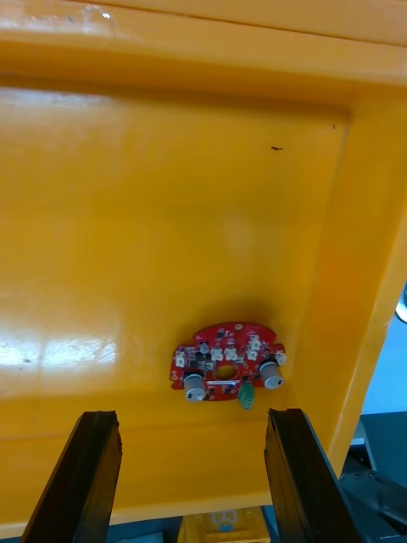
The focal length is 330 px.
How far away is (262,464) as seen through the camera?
0.893 ft

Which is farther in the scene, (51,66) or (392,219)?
(392,219)

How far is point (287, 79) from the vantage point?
153mm

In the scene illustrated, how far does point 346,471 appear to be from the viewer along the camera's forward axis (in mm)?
560

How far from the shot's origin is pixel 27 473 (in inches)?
9.95

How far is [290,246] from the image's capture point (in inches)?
9.66

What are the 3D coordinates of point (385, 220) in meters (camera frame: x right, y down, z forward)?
(0.108, -0.025, 0.188)

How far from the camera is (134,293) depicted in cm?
24.0

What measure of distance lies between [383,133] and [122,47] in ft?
0.490

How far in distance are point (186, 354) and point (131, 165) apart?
142 millimetres

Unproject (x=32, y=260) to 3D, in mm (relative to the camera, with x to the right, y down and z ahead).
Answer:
(-107, -2, 219)

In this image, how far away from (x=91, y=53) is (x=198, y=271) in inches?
5.81

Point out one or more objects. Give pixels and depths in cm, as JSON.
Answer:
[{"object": "round red circuit board", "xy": [227, 366], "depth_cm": 27.1}]

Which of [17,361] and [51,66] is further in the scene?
[17,361]

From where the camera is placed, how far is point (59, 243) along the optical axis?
0.713ft

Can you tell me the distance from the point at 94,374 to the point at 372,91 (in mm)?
260

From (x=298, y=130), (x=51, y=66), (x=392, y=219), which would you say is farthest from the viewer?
(x=298, y=130)

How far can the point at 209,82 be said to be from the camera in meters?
0.171
